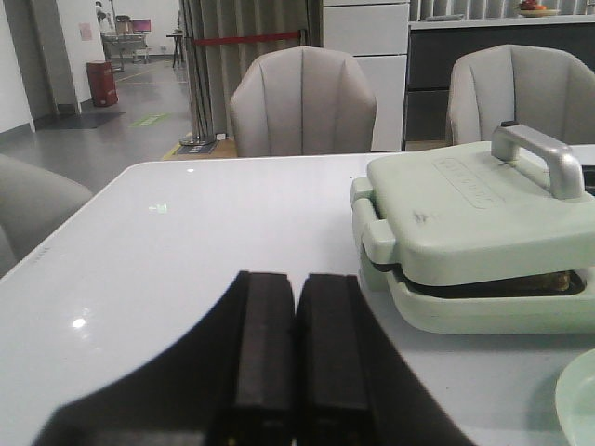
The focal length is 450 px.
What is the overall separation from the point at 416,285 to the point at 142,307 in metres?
0.271

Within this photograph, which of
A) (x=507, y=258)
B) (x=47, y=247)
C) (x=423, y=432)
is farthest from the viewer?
(x=47, y=247)

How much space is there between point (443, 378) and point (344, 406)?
0.316 meters

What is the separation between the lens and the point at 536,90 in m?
1.328

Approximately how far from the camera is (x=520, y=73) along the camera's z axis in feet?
4.399

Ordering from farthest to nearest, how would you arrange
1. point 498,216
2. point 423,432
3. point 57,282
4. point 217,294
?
point 57,282 → point 217,294 → point 498,216 → point 423,432

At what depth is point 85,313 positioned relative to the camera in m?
0.454

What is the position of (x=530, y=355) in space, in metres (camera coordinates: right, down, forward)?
(0.187, 0.123, 0.371)

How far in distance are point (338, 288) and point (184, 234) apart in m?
0.532

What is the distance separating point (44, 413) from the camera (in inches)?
13.32

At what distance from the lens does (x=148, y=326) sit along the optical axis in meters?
0.430

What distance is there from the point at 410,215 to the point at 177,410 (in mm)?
347

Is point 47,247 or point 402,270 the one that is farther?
point 47,247

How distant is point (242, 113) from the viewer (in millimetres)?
1506

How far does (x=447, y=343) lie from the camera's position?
38.8 cm

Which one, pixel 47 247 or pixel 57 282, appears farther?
pixel 47 247

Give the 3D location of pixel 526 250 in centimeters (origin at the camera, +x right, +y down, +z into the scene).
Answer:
(16.6, 3.5, 33.4)

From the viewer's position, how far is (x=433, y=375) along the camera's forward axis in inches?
13.95

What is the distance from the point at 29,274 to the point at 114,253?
0.307 ft

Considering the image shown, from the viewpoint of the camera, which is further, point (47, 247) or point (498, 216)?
point (47, 247)

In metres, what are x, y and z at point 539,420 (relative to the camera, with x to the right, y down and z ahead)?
(0.164, 0.149, 0.313)

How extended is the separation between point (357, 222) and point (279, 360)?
38.9 cm

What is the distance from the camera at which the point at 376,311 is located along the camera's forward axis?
1.419 ft
